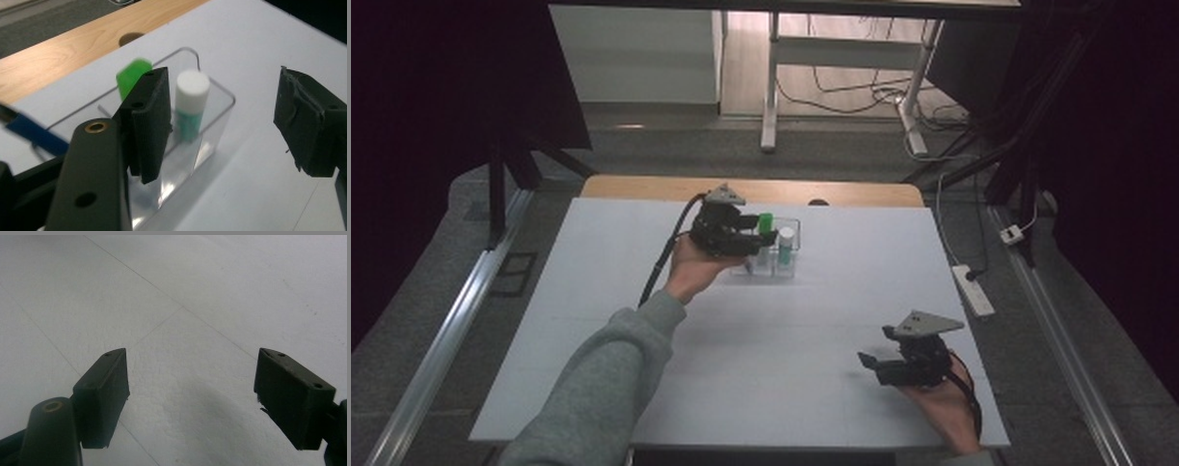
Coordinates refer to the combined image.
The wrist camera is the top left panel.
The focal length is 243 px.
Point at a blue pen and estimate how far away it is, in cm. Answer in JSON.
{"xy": [27, 129], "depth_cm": 12.4}
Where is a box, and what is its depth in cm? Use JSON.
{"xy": [217, 107], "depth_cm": 20.2}
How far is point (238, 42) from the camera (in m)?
0.38
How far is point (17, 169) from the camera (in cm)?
22.0
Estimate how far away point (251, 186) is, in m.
0.24
